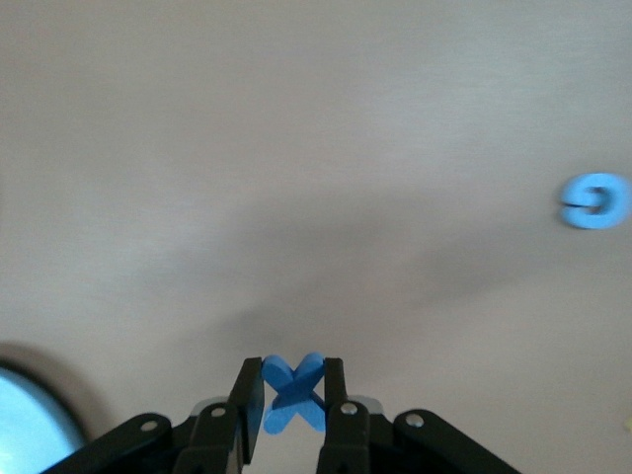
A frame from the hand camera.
nearer to lens (the blue X-shaped letter near (293, 393) / the spot at (201, 117)): The blue X-shaped letter near (293, 393).
the spot at (414, 159) camera range: 235 millimetres.
the spot at (245, 223) distance to camera: 260 millimetres.
est. distance the blue X-shaped letter near (293, 393) to the spot at (533, 111): 203 millimetres.
the spot at (236, 86) observed depth: 245 millimetres.
